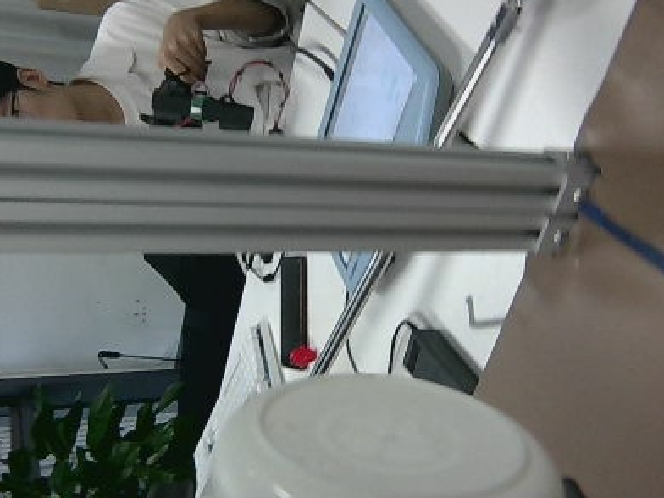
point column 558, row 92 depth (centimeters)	65.3
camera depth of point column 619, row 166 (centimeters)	49.2
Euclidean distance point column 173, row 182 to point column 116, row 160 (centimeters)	3.1
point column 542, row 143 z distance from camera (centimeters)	67.1
